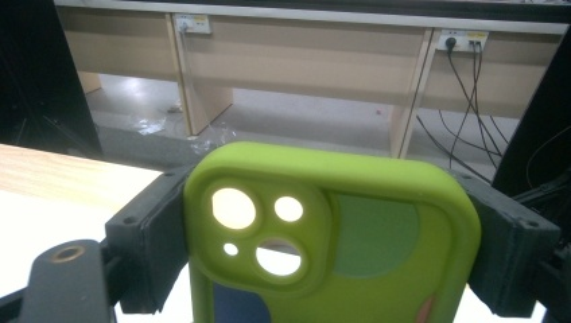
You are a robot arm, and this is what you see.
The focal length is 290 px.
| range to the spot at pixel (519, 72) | 119 centimeters |
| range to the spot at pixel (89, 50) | 161 centimeters |
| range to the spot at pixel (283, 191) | 7 centimeters |
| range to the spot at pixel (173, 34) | 145 centimeters |
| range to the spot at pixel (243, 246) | 8 centimeters |
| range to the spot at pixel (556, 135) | 98 centimeters |
